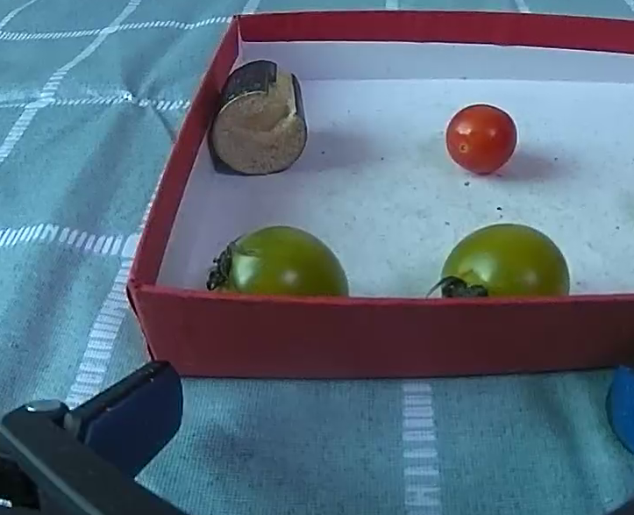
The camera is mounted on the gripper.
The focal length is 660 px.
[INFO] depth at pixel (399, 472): 15.2 cm
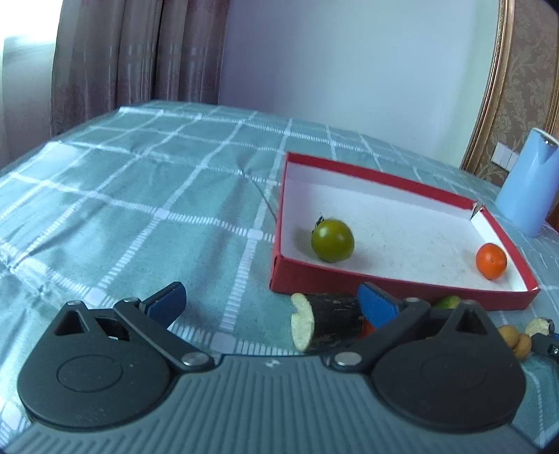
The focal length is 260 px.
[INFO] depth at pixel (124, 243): 18.5 cm
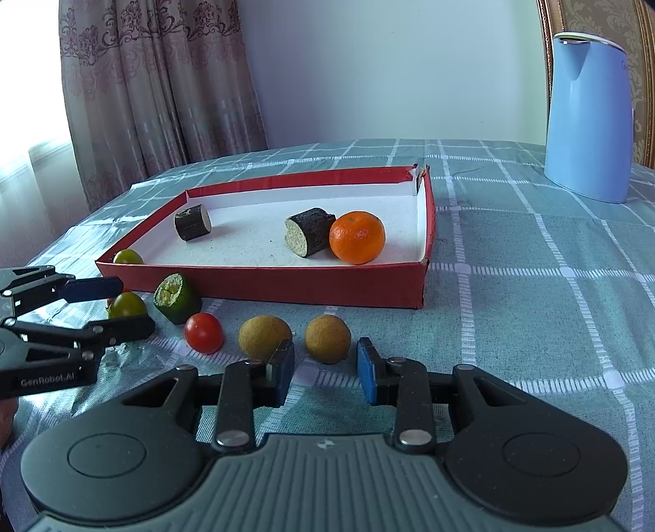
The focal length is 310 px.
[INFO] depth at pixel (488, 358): 14.8 cm
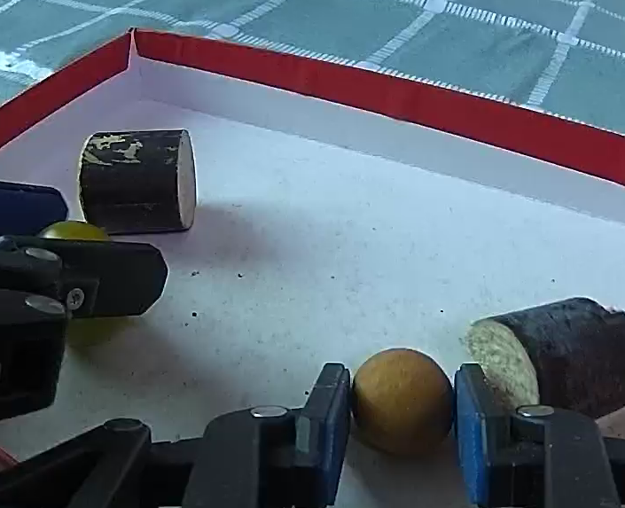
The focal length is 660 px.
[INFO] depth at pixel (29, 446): 16.1 cm
